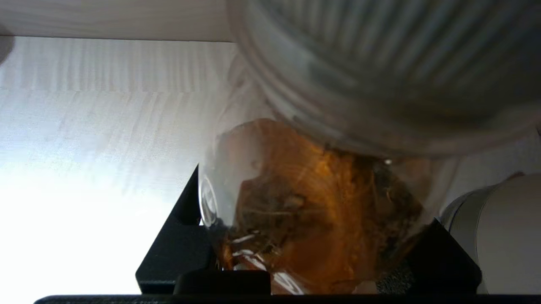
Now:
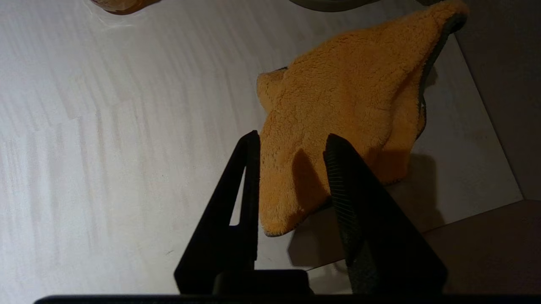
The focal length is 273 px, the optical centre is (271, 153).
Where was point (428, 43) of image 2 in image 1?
out of view
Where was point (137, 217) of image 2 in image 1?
out of view
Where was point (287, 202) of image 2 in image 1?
out of view
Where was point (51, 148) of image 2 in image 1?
out of view
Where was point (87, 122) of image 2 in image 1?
out of view
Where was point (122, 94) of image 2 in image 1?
out of view
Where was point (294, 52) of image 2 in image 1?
out of view
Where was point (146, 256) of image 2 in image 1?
out of view
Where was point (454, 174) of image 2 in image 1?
out of view
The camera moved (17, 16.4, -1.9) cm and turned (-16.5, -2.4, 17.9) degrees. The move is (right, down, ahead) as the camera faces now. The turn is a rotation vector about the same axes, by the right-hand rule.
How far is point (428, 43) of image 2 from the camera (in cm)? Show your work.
Match in image 1: out of view, so can't triangulate
Estimated depth ≈ 15.1 cm
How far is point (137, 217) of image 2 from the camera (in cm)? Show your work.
Match in image 1: out of view, so can't triangulate
Estimated depth ≈ 25.3 cm
